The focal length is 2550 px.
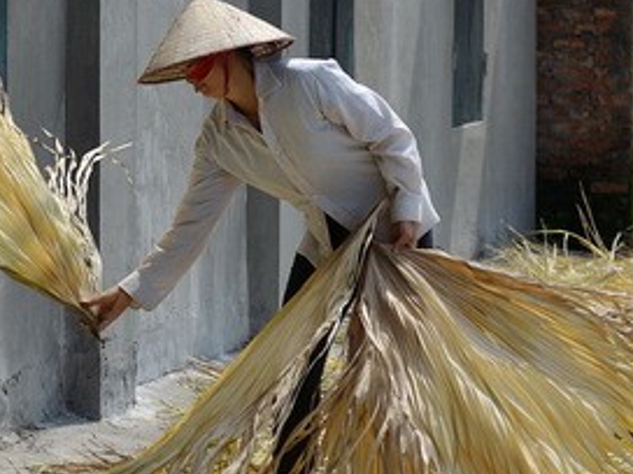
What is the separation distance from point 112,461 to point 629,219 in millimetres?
7318

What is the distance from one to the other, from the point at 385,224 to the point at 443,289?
0.83 feet

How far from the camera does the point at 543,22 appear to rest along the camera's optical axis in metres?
14.9

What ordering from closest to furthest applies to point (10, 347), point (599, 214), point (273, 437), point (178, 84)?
point (273, 437) → point (10, 347) → point (178, 84) → point (599, 214)

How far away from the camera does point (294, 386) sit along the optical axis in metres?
6.61

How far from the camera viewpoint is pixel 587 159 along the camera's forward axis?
14.8 metres

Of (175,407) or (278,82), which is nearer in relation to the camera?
(278,82)

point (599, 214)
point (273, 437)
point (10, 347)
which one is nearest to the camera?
point (273, 437)

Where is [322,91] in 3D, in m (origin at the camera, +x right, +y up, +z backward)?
(0.02, 0.39, -6.90)

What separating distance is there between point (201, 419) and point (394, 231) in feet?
2.67

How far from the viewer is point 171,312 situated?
9752mm

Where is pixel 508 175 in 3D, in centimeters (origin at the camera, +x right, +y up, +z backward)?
(108, 35, -1427)

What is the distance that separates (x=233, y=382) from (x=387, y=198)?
733mm

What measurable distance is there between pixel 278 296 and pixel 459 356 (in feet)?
12.7

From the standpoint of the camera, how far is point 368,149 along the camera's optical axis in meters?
7.02

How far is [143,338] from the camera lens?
9.50 m

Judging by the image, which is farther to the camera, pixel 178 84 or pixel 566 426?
pixel 178 84

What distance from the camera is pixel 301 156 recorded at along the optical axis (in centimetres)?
701

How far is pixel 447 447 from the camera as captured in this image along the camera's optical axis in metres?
6.55

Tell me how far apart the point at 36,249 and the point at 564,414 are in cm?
149

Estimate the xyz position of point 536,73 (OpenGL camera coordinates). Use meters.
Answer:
(1.29, 0.96, -14.92)

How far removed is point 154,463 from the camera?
21.6ft

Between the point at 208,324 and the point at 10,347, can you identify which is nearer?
the point at 10,347
